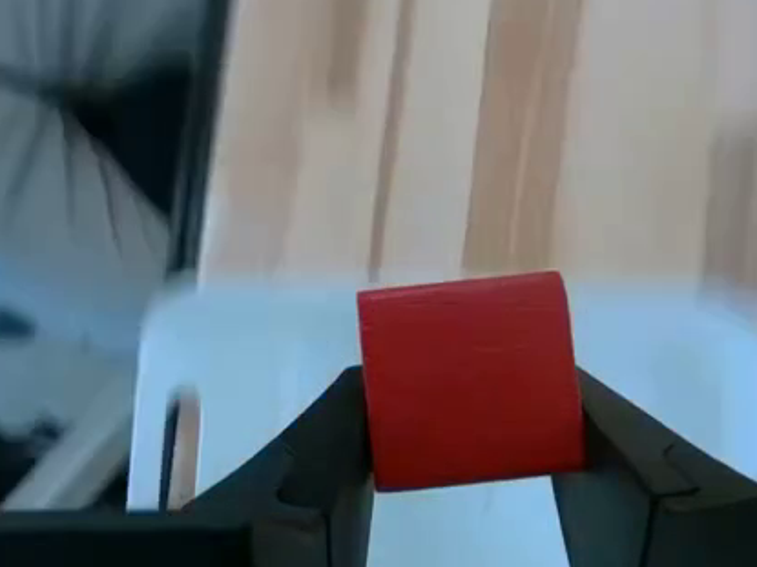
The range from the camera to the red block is 3.2 inches.
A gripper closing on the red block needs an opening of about 1.1 inches.
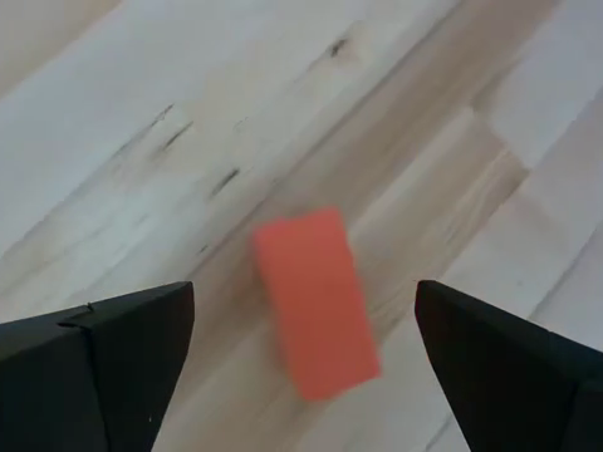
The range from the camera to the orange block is 5.3 inches.
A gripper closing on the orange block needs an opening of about 1.2 inches.
